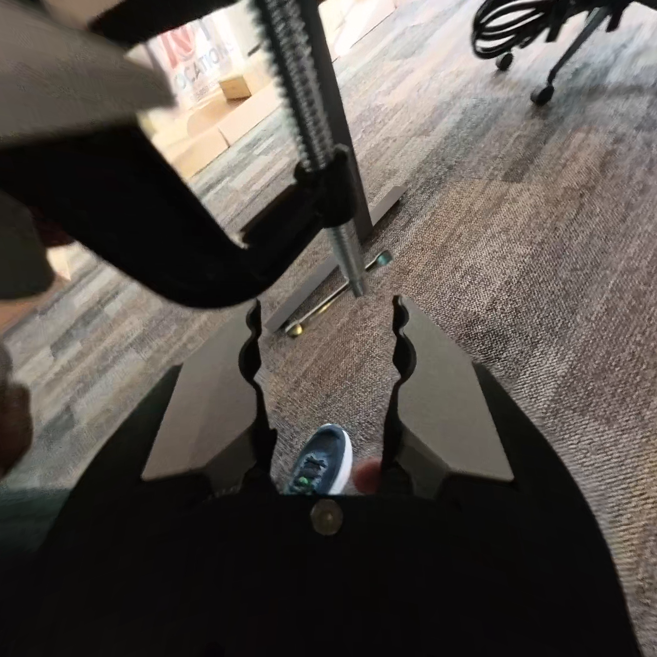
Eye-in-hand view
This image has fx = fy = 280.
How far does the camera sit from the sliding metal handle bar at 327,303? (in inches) I'd estimate 34 inches.
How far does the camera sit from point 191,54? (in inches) I'd estimate 85 inches.
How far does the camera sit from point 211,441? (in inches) I'd estimate 3 inches.
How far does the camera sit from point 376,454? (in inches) I'd estimate 24 inches.
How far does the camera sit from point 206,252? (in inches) I'd estimate 3 inches.
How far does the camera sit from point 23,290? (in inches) I'd estimate 3 inches.
